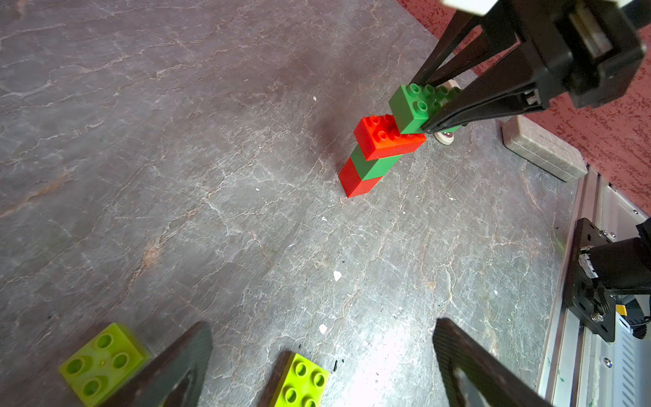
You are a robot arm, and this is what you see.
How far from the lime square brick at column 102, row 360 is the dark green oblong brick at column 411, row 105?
0.270 meters
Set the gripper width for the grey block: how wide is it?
0.071 meters
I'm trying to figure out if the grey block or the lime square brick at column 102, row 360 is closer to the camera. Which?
the lime square brick
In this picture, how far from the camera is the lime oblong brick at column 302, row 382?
0.173 meters
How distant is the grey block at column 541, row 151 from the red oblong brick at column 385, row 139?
0.436 meters
